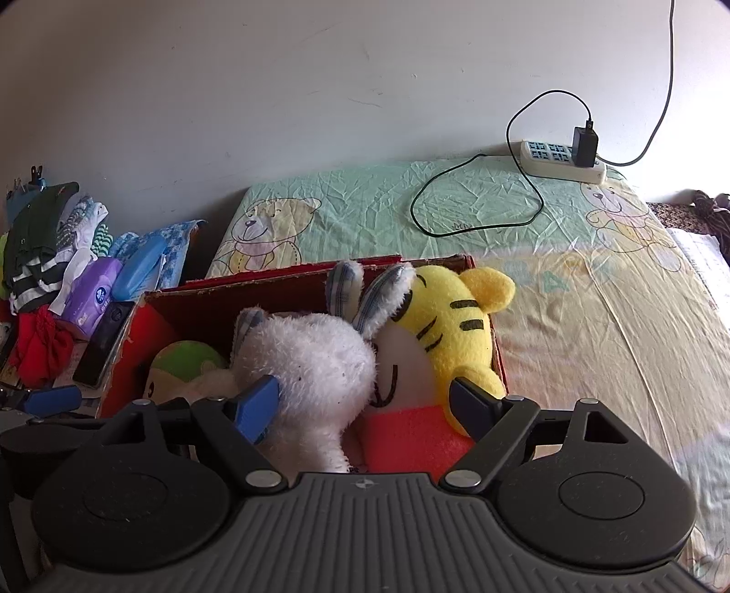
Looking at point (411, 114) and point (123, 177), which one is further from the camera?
point (123, 177)

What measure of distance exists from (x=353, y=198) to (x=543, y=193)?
32.1 centimetres

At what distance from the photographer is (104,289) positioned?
1.499 feet

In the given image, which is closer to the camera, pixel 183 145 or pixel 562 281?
pixel 562 281

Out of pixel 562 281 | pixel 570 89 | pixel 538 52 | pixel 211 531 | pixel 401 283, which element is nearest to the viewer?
pixel 211 531

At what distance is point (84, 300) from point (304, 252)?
0.387 m

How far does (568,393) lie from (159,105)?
78.1 cm

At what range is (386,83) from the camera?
1.635 ft

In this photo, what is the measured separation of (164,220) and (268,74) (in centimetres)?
42.8

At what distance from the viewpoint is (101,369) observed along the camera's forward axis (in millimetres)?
381

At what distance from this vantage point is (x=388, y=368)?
7.42 inches

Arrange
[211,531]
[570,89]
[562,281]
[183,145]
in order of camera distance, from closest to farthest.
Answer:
[211,531]
[562,281]
[570,89]
[183,145]

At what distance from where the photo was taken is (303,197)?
57.1 cm

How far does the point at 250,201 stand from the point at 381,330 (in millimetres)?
497

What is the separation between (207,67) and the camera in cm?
44.8

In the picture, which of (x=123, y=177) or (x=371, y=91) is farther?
(x=123, y=177)

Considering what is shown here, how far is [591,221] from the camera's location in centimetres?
43.7

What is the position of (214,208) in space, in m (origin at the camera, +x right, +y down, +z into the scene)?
(-0.334, -0.194, 0.678)

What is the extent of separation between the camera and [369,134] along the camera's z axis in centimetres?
57.1

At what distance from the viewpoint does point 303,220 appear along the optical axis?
52.4cm

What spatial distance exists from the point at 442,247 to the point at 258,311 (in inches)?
11.21

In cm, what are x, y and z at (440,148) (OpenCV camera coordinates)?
(14.0, -27.9, 59.1)

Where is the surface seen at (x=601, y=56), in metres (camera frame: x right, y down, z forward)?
(0.441, -0.453, 0.400)
